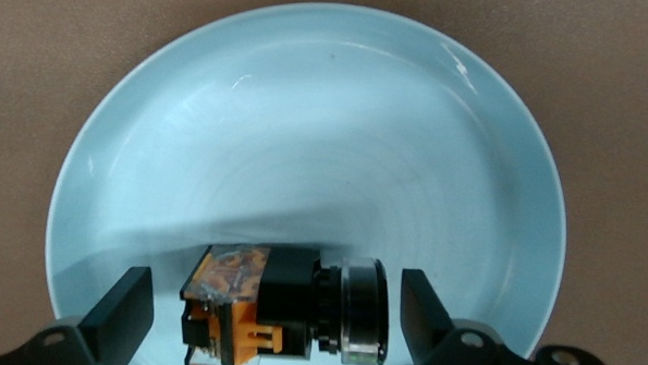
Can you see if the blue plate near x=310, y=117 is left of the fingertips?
No
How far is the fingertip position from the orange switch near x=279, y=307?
Around 3.2 centimetres
